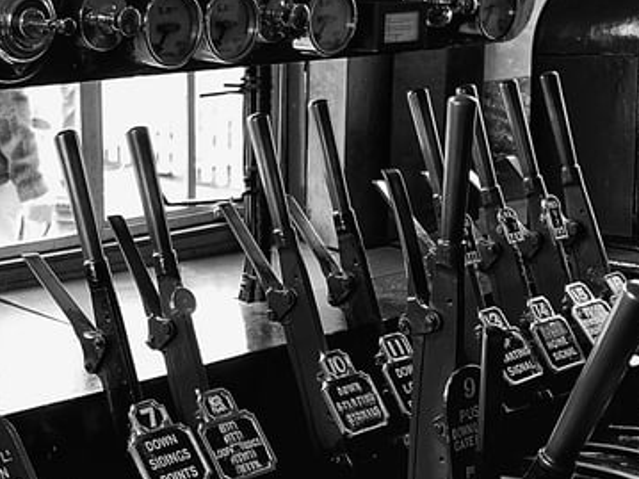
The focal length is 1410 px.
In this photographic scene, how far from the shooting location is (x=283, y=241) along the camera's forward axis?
2.47 m

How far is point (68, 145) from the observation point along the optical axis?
224 cm

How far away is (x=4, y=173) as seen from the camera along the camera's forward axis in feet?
11.1

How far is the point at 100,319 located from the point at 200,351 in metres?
0.28

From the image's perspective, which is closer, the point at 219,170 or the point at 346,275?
the point at 346,275

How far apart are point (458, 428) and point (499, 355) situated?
0.29 metres

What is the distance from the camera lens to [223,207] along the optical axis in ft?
7.94

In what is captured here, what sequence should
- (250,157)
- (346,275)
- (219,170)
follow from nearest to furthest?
(346,275) < (250,157) < (219,170)

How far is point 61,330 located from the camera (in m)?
2.80

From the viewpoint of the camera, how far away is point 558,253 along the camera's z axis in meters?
2.91

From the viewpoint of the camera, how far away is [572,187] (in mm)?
2970

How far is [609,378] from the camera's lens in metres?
1.47

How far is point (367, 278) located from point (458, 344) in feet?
1.14

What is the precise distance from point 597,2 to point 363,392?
167 cm

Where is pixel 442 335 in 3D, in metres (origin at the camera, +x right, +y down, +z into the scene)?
(0.21, 0.16, 2.40)

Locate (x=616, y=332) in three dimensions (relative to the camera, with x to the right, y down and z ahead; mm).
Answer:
(296, 93, 1443)

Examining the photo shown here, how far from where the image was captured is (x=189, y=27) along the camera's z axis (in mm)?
2516

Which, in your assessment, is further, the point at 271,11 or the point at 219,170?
the point at 219,170

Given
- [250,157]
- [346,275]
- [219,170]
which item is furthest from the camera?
[219,170]

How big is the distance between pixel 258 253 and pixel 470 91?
454mm

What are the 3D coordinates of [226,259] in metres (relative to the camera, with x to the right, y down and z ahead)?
(-0.24, 0.05, 3.65)

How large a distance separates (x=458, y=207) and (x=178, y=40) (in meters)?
0.59
